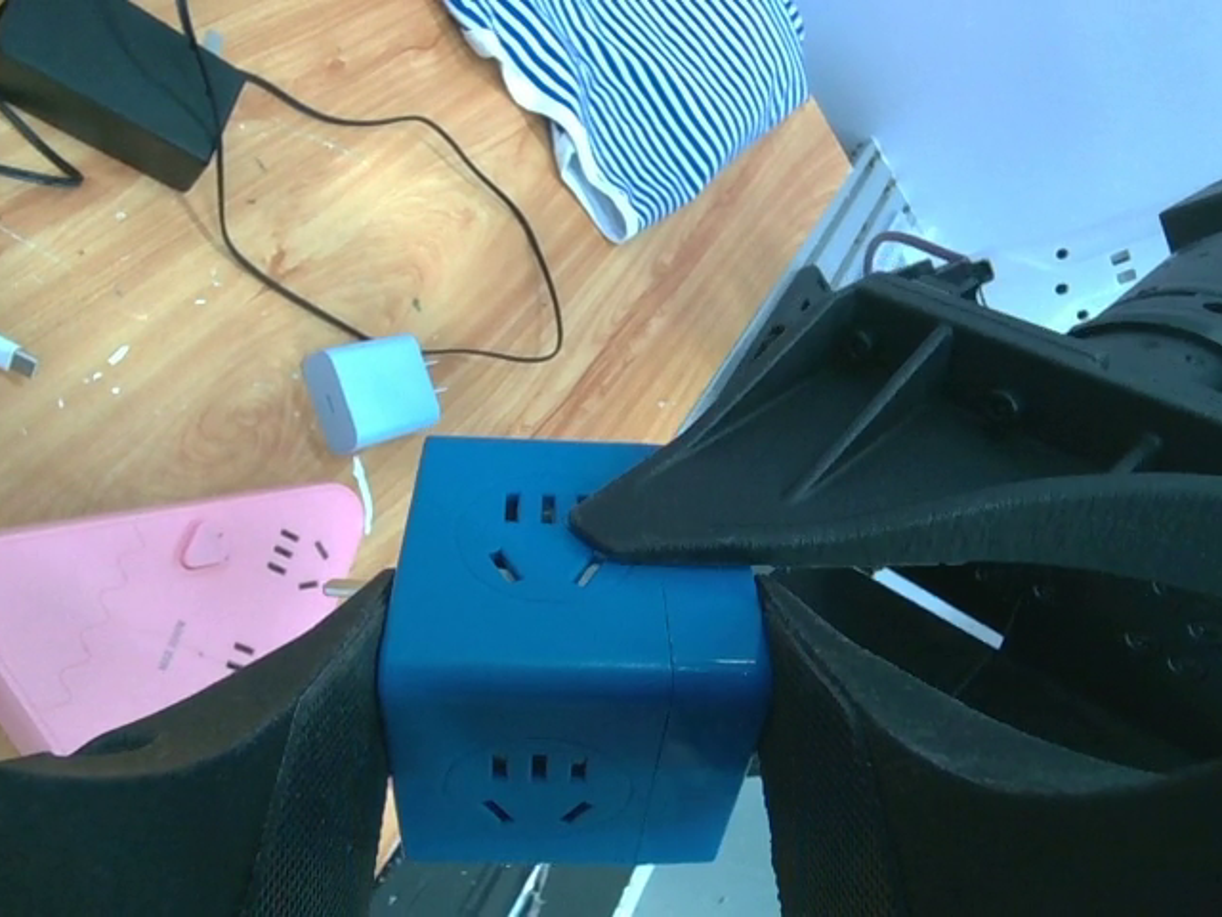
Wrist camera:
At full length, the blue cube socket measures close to 7.1cm.
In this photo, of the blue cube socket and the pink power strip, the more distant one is the pink power strip.
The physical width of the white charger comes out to 4.8cm.
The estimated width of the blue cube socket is 4.6cm.
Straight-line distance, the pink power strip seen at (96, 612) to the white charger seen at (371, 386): 13.2cm.
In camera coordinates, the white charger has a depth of 33.2cm.
